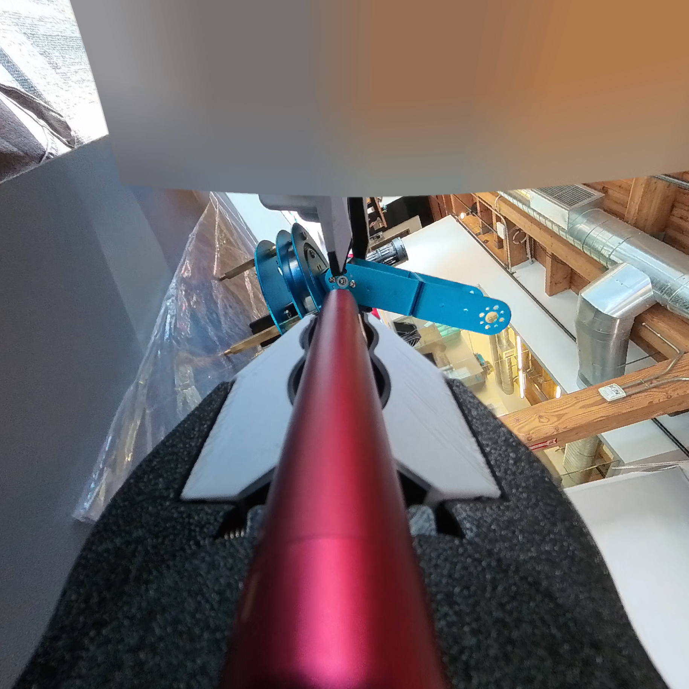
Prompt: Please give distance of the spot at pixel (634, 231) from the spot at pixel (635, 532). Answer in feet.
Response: 11.4

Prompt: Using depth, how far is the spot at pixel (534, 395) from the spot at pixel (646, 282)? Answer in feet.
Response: 8.8

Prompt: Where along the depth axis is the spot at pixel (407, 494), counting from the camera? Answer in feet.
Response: 0.2

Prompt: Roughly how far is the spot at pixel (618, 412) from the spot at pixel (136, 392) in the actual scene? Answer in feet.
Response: 10.1

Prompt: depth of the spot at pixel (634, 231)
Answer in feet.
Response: 9.0

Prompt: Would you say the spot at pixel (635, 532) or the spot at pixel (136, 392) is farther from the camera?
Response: spot at pixel (635, 532)

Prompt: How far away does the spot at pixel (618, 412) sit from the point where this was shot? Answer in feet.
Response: 7.5

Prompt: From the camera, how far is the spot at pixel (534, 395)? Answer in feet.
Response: 15.7

